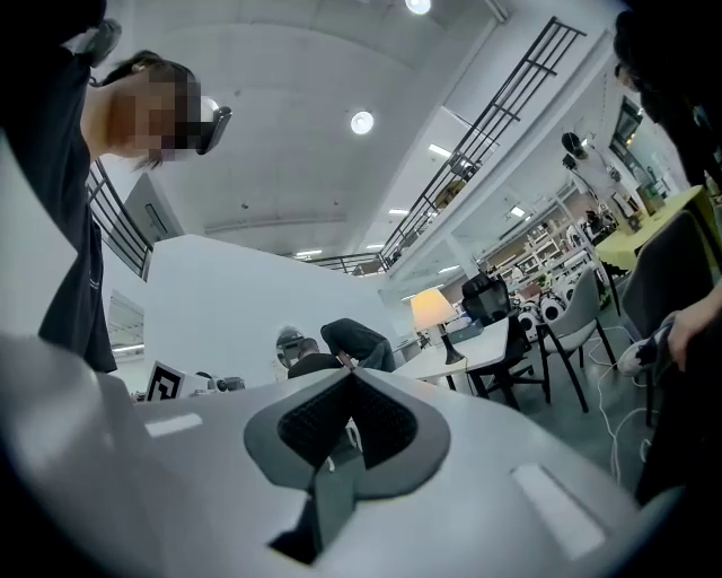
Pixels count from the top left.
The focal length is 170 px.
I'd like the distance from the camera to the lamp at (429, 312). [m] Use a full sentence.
Measured from the camera, the lamp at (429, 312) is 0.73 metres away.
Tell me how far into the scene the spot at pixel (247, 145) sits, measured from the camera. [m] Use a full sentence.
From the viewpoint of this photo, the spot at pixel (247, 145) is 3.01 metres away.
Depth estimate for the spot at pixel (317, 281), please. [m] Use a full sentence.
The spot at pixel (317, 281) has a depth from the camera of 2.90 metres.
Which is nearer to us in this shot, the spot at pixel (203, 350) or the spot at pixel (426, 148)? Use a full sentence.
Out of the spot at pixel (203, 350) and the spot at pixel (426, 148), closest to the camera is the spot at pixel (203, 350).
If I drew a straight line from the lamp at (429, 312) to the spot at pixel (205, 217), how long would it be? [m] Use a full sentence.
In the real scene, the lamp at (429, 312) and the spot at pixel (205, 217) are separated by 6.50 metres, point to point.
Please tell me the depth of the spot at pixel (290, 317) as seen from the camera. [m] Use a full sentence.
In this image, the depth of the spot at pixel (290, 317) is roughly 2.42 metres.
